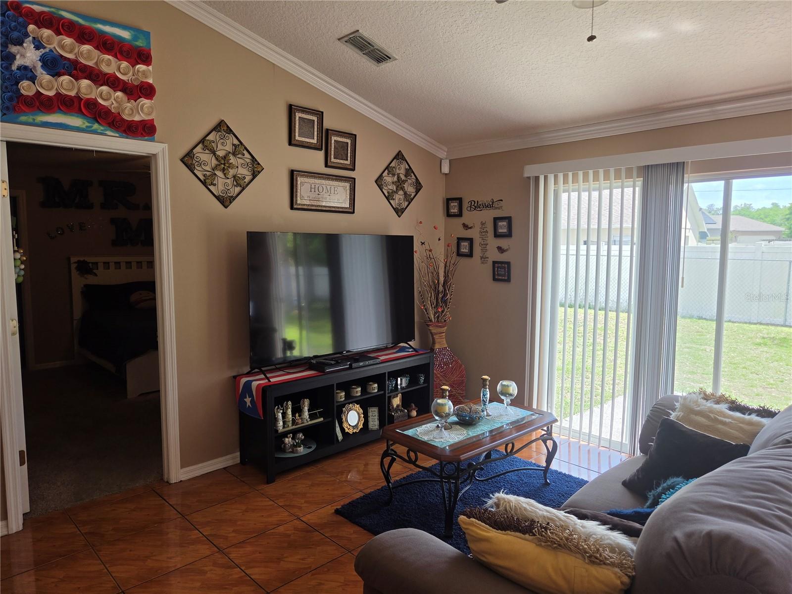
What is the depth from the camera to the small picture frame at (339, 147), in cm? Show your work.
Edge pixels: (340, 130), (340, 169)
Physical size across the line of sight ≈ 30.2 cm
Apparent size = 169 - 130 = 39 px
Focal length ≈ 530 px
Distance = focal length × physical size / apparent size = 530 × 30.2 / 39 = 410.4 cm
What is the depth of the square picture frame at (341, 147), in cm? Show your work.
Edge pixels: (341, 131), (341, 169)
Physical size across the line of sight ≈ 30.2 cm
Apparent size = 169 - 131 = 38 px
Distance = focal length × physical size / apparent size = 530 × 30.2 / 38 = 421.2 cm
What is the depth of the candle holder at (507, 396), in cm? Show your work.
Edge pixels: (507, 380), (507, 415)
Physical size across the line of sight ≈ 21.7 cm
Apparent size = 415 - 380 = 35 px
Distance = focal length × physical size / apparent size = 530 × 21.7 / 35 = 328.6 cm
